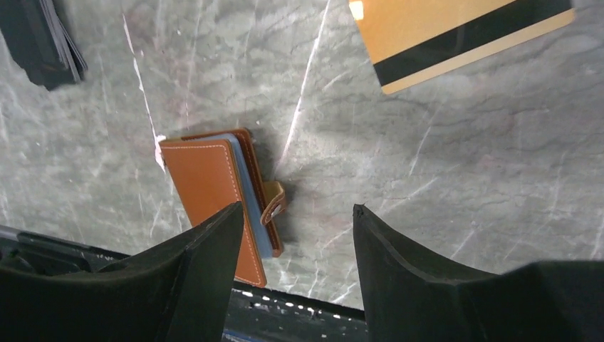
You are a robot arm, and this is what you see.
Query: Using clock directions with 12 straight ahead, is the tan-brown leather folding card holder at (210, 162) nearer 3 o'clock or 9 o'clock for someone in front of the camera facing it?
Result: 3 o'clock
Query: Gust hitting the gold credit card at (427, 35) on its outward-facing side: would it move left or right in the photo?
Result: left
